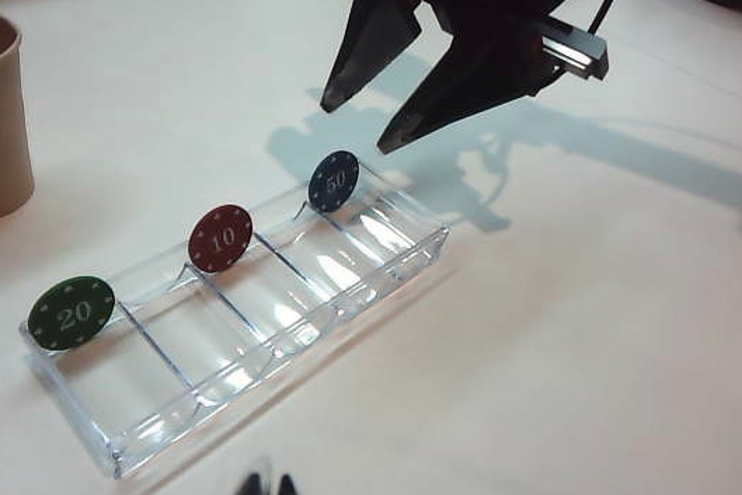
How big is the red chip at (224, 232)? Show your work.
True size ~ 3.7 cm
Opposite edges: (194, 264), (246, 211)
Size in pixels = sqrt((246 - 194)**2 + (264 - 211)**2) = 74 px
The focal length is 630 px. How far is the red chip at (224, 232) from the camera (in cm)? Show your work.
Depth = focal length * true size / size in pixels = 630 * 3.7 / 74 = 31.5 cm
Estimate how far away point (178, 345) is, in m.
0.298
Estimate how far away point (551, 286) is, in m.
0.354
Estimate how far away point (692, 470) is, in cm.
28.2
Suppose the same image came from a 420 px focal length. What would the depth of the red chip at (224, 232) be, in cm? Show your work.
Depth = focal length * true size / size in pixels = 420 * 3.7 / 74 = 21.0 cm
